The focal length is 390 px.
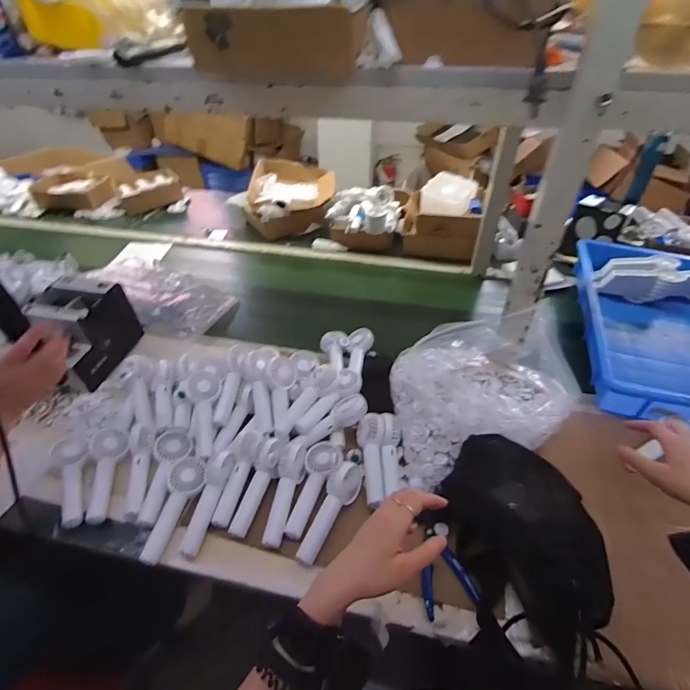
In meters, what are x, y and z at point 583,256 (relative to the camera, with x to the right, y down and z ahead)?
(0.583, -0.216, 0.961)

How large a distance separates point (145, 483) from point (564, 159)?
728mm

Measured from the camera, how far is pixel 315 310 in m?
1.06

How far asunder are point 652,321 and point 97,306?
1.21 meters

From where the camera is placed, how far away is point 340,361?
0.78 m

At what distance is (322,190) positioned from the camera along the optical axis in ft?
4.10

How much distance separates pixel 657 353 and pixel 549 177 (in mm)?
547

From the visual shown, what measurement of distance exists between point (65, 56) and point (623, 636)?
3.450 ft

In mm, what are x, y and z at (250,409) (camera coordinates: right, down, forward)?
(-164, 112, 680)

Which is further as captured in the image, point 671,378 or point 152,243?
point 152,243

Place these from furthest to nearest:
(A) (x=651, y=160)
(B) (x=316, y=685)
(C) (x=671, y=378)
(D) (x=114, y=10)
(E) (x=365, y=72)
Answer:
(A) (x=651, y=160), (C) (x=671, y=378), (D) (x=114, y=10), (E) (x=365, y=72), (B) (x=316, y=685)

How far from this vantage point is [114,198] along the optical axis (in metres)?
1.40

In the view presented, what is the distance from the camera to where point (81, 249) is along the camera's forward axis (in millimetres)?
1709

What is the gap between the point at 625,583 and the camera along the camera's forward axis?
51.5cm

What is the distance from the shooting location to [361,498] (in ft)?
1.90

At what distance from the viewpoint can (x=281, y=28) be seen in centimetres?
45.4

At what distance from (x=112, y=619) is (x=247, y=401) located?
64.8cm

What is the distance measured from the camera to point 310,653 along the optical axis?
0.36 meters

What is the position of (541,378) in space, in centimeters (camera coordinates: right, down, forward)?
(31.0, 5.3, 62.0)

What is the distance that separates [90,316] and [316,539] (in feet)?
1.84

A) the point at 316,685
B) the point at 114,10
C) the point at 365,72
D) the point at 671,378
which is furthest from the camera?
the point at 671,378

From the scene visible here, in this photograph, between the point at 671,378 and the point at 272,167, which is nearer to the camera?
the point at 671,378

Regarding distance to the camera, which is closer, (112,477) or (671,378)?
(112,477)
